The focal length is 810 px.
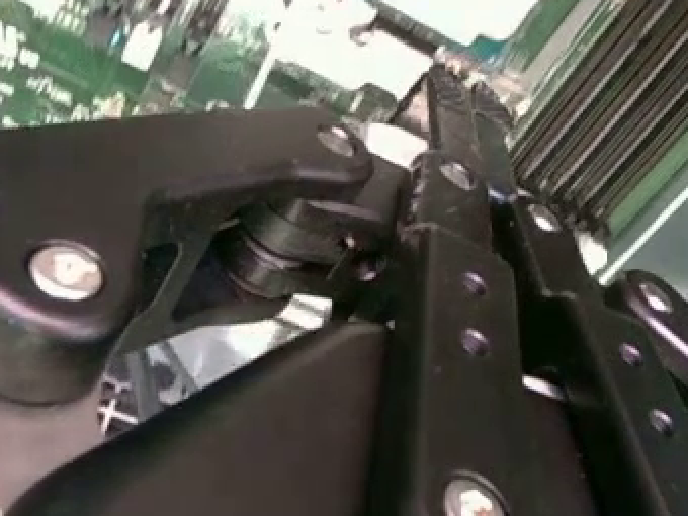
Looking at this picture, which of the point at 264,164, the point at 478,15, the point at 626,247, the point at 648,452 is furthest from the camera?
the point at 626,247

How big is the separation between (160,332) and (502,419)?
0.155 feet

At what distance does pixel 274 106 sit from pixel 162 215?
139 millimetres

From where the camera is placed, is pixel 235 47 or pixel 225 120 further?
pixel 235 47

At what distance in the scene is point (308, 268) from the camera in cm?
11.2

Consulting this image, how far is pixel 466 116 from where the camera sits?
0.489ft

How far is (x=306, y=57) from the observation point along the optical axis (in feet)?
0.681

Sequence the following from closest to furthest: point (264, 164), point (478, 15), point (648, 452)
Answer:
point (648, 452) → point (264, 164) → point (478, 15)

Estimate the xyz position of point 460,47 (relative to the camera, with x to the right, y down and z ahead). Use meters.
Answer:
(0.030, -0.054, 0.200)

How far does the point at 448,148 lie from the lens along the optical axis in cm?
13.5

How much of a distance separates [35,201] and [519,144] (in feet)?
0.550

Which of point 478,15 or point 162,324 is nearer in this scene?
point 162,324

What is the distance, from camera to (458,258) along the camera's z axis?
3.79 inches

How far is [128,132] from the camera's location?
0.092 m

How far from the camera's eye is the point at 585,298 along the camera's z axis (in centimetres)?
10.4

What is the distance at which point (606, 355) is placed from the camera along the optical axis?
0.091 metres

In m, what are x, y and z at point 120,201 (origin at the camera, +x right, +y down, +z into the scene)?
(-0.022, -0.006, 0.081)

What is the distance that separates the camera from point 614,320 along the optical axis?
101mm

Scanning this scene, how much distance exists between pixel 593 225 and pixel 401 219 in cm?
13.0

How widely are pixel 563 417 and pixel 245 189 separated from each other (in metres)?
0.045

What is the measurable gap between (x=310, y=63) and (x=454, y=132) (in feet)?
0.257

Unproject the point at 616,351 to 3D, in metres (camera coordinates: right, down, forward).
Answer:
(0.032, 0.011, 0.094)

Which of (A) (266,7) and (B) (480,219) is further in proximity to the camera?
(A) (266,7)
